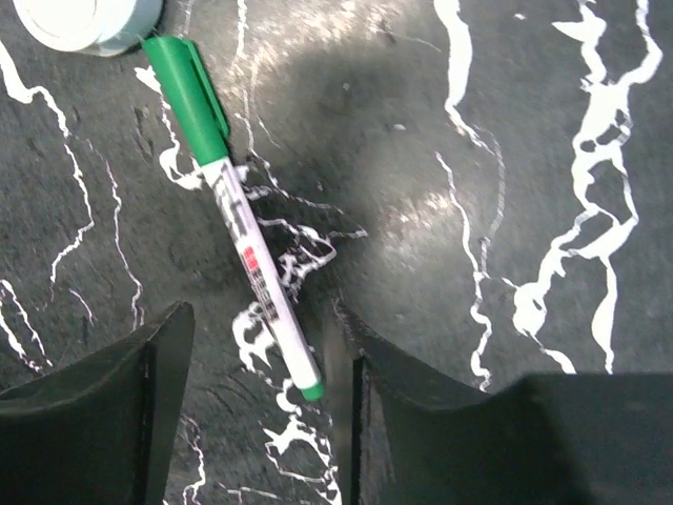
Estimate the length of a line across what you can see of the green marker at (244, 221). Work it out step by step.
Physical span: about 13.8 cm
Endpoints: (164, 37), (320, 396)
Span in pixels = sqrt((320 - 164)^2 + (396 - 37)^2) = 391 px
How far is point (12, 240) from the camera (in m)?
0.176
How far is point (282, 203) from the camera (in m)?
0.162
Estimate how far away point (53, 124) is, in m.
0.158
